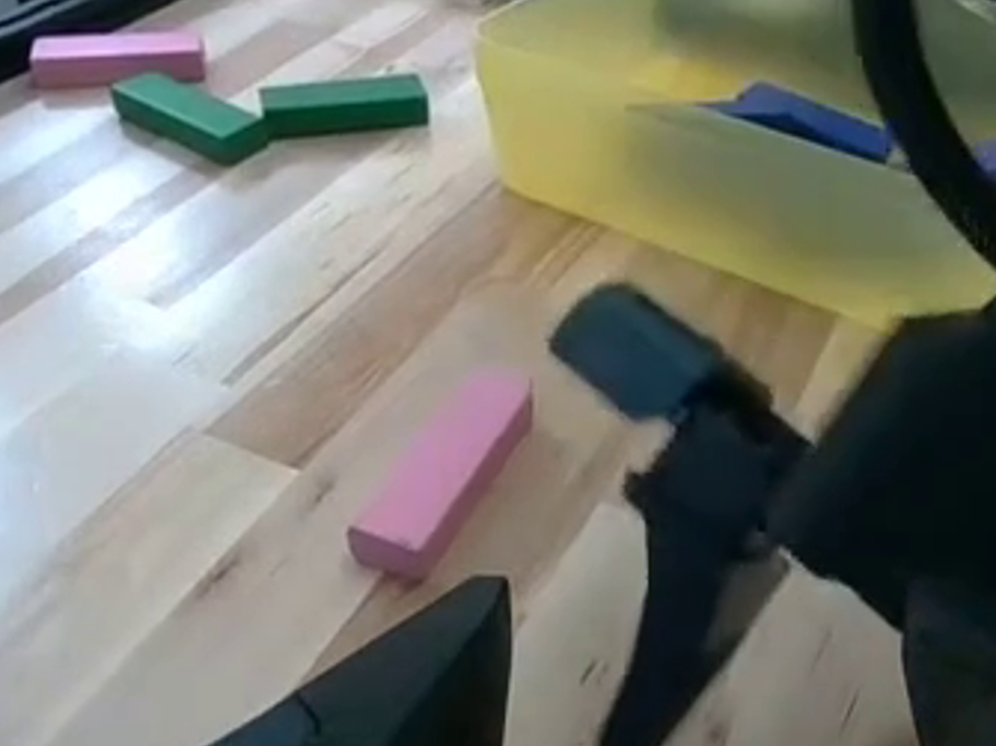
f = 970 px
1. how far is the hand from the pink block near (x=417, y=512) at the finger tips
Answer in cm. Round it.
18 centimeters
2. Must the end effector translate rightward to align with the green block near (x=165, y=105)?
no
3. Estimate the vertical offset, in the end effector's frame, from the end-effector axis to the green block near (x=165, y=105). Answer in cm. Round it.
6 centimeters up
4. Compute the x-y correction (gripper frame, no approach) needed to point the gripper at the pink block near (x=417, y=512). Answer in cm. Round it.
7 centimeters left / 5 centimeters down
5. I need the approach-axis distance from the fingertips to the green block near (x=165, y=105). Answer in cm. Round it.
36 centimeters
